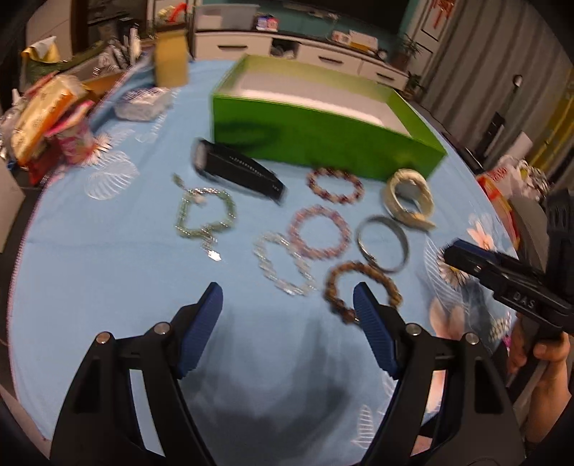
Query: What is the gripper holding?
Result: The gripper does not appear to be holding anything.
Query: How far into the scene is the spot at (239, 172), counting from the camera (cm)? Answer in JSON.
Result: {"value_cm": 19.5}
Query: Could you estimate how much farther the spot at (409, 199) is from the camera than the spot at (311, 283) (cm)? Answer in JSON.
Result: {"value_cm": 8.5}
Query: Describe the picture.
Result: Several bracelet-like bands and a green box with a white inside sit on a blue flower-patterned cloth, with black gripper parts at the bottom and a hand at the right.
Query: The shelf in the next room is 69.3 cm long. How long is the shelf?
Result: The shelf is 69.3 cm long.
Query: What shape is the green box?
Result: The green box is rectangular.
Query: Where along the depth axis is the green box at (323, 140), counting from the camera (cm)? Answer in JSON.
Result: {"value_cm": 21.2}
